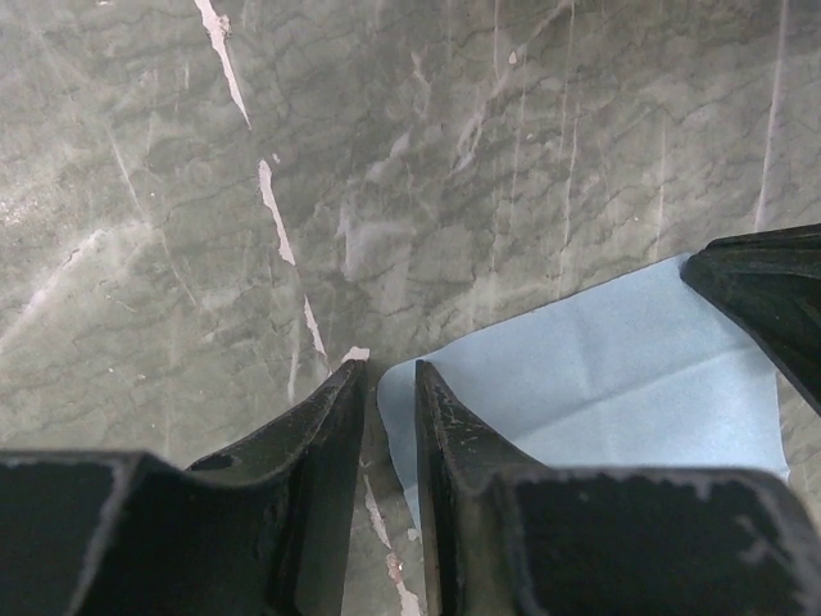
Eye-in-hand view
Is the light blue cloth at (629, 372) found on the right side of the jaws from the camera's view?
Yes
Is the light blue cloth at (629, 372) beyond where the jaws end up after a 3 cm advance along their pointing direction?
No
